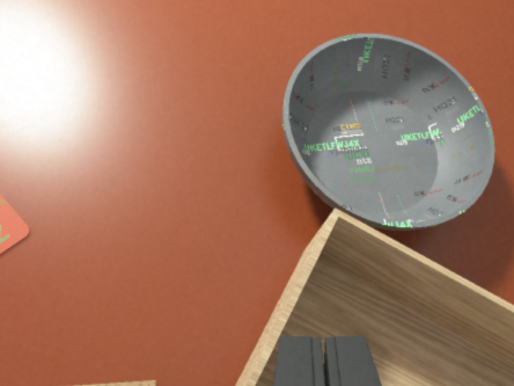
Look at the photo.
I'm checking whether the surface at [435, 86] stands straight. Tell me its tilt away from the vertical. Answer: 28°
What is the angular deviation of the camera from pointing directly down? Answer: 25°
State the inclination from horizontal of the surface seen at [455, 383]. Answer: 0°
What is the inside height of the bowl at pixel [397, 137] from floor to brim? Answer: 1 in
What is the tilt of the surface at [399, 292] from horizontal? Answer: 90°
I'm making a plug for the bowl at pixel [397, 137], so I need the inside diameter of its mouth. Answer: 4 in
